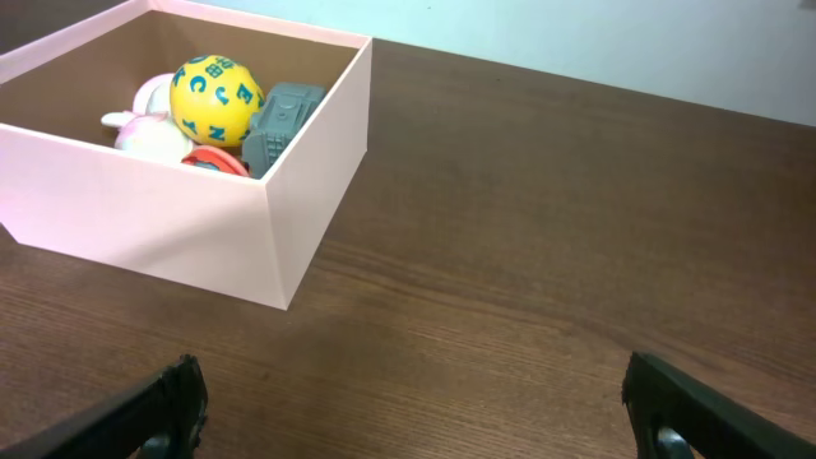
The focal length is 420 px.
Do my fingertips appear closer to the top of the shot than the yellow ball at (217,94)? No.
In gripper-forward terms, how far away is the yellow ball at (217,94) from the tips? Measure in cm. About 22.3 cm along the axis.
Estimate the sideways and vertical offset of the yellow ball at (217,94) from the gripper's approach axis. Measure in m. Move 0.130 m left and 0.037 m up.
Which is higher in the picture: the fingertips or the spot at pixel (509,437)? The fingertips are higher in the picture.
